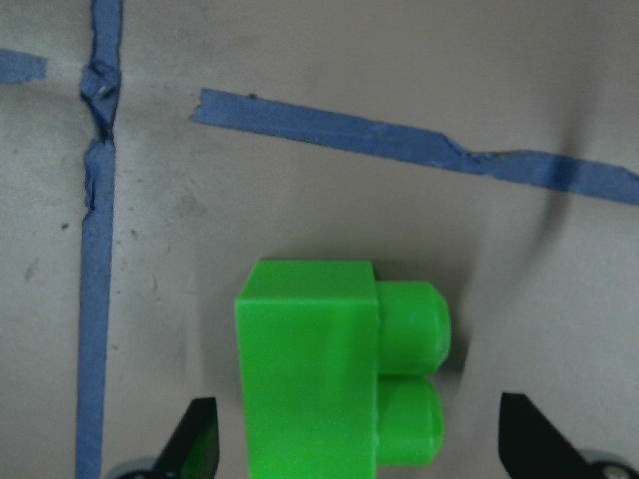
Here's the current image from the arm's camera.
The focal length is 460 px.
Does pointing the jaws straight at the green block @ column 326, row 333 require an upward or a downward shift in the gripper camera image?
=> up
The gripper needs to line up with the green block; what side-to-side move does that take?
=> left 1.0 cm
